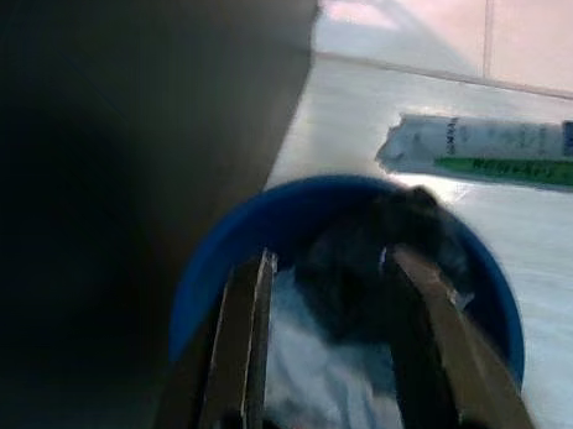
**Question:** Of the point at (223, 356) and the point at (468, 94), which sits deeper in the scene?
**Answer:** The point at (468, 94), I'd say.

**Question:** Of the point at (215, 308) and the point at (553, 221), which sits deeper in the scene?
**Answer:** The point at (553, 221), I'd say.

**Question:** Of the point at (236, 228) and the point at (308, 69), which sits deeper in the scene?
**Answer:** The point at (308, 69), I'd say.

